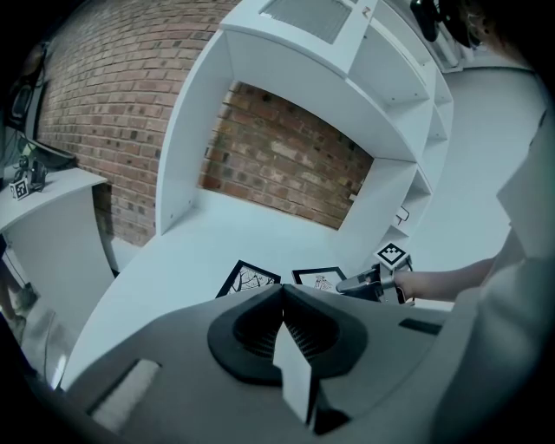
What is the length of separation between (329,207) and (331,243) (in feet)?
0.644

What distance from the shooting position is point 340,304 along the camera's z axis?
6.3 cm

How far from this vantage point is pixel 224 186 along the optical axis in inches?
21.62

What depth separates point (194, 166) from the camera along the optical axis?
37.1 centimetres

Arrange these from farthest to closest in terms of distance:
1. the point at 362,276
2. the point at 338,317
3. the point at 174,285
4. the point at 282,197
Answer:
the point at 282,197 → the point at 362,276 → the point at 174,285 → the point at 338,317

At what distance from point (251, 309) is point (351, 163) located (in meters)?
0.760

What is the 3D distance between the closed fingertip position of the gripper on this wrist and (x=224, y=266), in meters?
0.231

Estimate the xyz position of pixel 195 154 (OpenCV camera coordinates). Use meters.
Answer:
(-0.260, -0.202, 0.342)

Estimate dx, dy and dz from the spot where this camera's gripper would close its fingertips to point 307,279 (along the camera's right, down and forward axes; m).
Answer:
(0.070, 0.116, 0.241)

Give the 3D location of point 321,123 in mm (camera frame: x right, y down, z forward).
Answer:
(188, -438, 506)

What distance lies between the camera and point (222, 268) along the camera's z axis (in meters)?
0.281

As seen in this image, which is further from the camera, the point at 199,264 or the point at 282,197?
the point at 282,197

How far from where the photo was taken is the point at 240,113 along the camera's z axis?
435 mm

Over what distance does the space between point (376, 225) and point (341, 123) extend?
0.432 meters

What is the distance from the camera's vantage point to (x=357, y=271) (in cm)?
50.0

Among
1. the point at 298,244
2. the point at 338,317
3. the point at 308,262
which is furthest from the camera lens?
the point at 298,244

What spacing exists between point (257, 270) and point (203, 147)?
0.431 m

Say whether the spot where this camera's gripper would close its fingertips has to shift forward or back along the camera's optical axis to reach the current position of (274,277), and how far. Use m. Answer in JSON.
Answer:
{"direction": "forward", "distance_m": 0.195}

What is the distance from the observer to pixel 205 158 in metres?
0.482

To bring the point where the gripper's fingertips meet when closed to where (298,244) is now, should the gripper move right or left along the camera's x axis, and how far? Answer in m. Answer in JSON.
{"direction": "right", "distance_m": 0.071}

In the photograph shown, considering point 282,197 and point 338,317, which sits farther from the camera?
point 282,197

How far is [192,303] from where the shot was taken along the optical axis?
17.9cm

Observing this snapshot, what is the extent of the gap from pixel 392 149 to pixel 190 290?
740mm

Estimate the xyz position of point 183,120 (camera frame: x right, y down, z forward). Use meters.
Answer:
(-0.209, -0.215, 0.207)

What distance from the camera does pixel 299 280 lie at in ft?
1.103

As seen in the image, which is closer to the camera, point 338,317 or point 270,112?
point 338,317

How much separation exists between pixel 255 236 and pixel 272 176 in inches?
11.04
